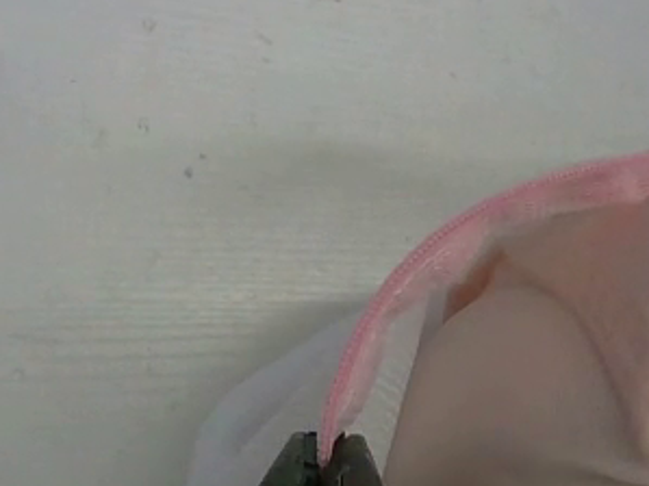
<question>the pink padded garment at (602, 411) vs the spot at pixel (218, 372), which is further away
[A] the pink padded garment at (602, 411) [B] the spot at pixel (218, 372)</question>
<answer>[B] the spot at pixel (218, 372)</answer>
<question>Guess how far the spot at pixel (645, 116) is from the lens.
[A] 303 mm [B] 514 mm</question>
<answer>[A] 303 mm</answer>
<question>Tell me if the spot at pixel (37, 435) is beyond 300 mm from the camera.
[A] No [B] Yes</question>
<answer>[A] No</answer>
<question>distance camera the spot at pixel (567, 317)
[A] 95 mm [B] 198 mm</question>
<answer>[B] 198 mm</answer>
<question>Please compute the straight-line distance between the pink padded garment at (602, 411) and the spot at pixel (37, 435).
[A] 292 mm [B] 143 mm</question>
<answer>[B] 143 mm</answer>
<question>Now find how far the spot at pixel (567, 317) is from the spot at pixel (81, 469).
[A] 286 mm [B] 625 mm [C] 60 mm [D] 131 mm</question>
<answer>[D] 131 mm</answer>
